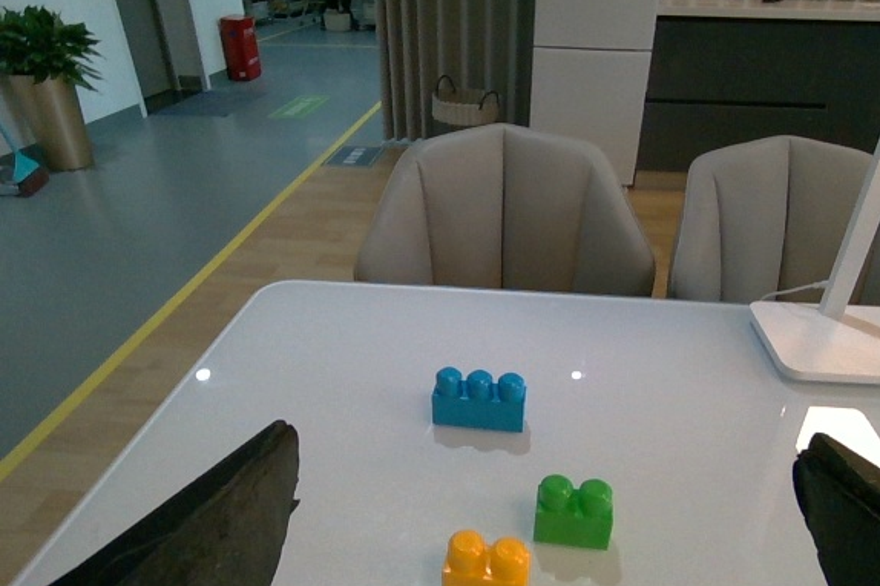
Which horizontal and vertical shift centers the end effector on the block @ (485, 577)?
A: 1.1 centimeters left / 31.8 centimeters down B: 1.1 centimeters left / 31.8 centimeters up
A
Looking down the gripper's axis, how far ahead of the tips is the block @ (485, 577)?
A: 21.5 centimeters B: 14.9 centimeters
A
